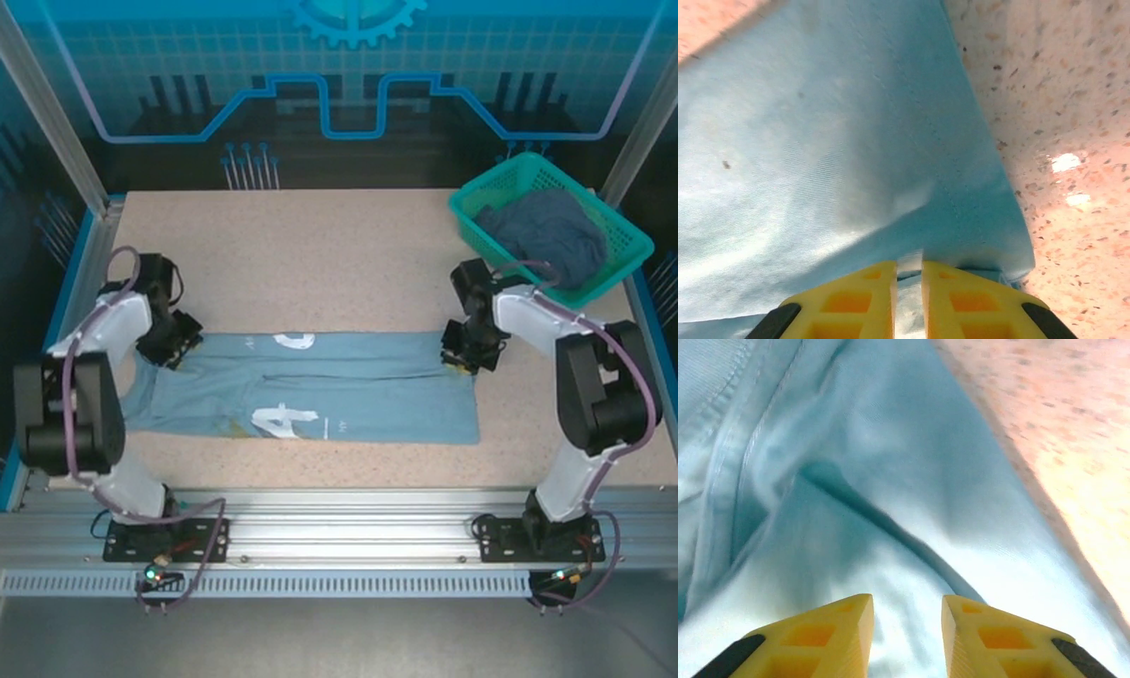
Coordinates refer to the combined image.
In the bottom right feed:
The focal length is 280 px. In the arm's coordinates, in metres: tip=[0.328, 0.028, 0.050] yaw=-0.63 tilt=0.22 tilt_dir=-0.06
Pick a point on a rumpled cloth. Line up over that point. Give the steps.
Rumpled cloth: at (890, 445)
Going straight down, the gripper lands at: (893, 554)
Gap right in the picture ≈ 0.000 m
Gap up in the picture ≈ 0.049 m
Picture right, in the arm's axes = (cos(yaw), sin(yaw)) = (cos(-0.63), sin(-0.63)) = (0.808, -0.589)
Picture up, in the arm's axes = (-sin(yaw), cos(yaw)) = (0.589, 0.808)
Move = gap right × picture right + gap up × picture up = 0.000 × (0.808, -0.589) + 0.049 × (0.589, 0.808) = (0.029, 0.040) m
New position = tip + move = (0.328, 0.028) + (0.029, 0.040) = (0.357, 0.068) m
Length of the move = √(0.029² + 0.040²) = 0.049 m
Lined up before moving (within 0.02 m)? 0.049 ≥ 0.02, so no
